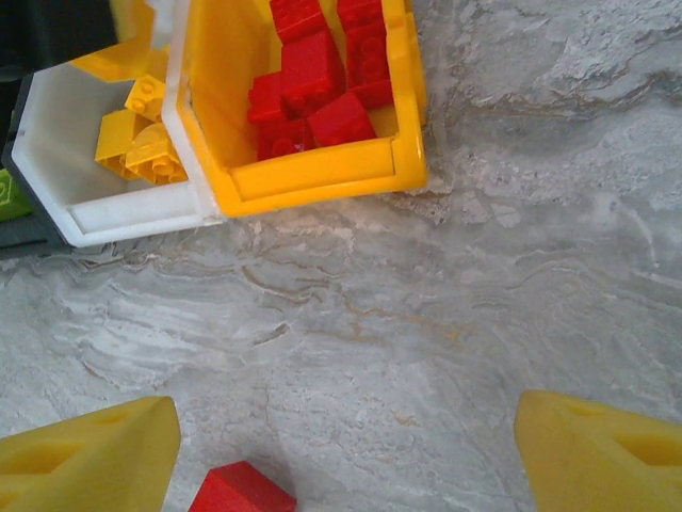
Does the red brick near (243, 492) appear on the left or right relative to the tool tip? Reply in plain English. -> The red brick near (243, 492)? left.
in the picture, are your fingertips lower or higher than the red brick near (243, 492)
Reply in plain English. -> In the picture, the fingertips appear higher than the red brick near (243, 492).
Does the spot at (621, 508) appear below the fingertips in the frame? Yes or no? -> Yes.
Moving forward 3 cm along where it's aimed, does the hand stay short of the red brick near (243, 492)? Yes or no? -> yes
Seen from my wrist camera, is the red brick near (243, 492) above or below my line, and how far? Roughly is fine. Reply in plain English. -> The red brick near (243, 492) is 11 cm down.
